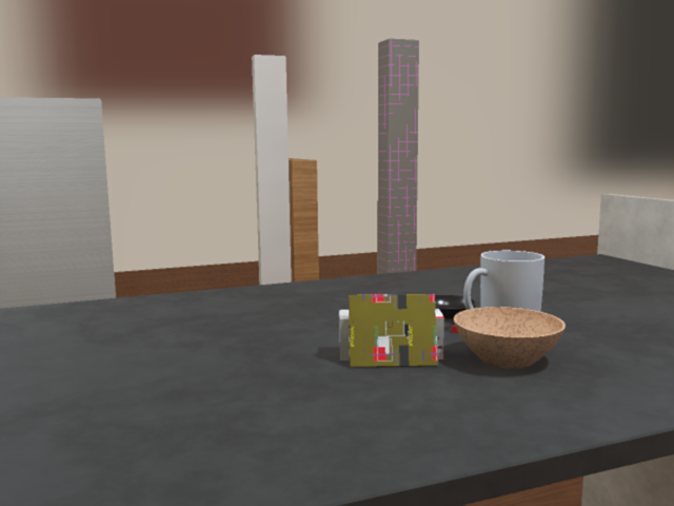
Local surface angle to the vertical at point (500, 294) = 2 deg
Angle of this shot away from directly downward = 80 deg
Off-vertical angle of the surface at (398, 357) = 23 deg
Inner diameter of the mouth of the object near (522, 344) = 13.4 centimeters
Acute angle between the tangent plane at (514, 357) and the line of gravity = 39 deg
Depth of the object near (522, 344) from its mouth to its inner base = 4.7 centimeters
